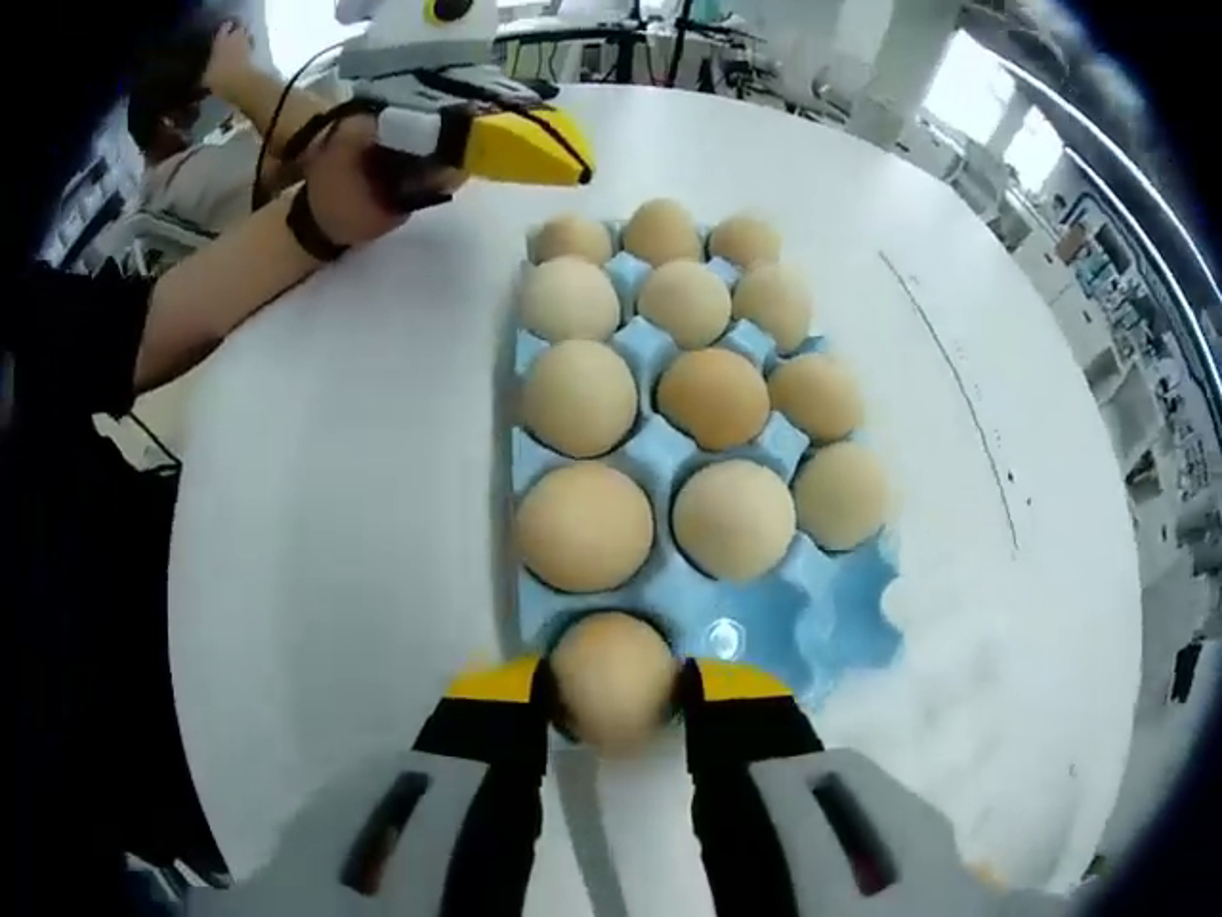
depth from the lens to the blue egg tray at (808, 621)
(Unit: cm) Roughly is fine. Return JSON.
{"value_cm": 13}
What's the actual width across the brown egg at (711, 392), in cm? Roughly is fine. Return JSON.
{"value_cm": 4}
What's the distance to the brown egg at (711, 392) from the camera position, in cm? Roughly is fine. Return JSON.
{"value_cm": 13}
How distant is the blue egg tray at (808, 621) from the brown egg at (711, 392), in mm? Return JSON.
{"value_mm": 91}
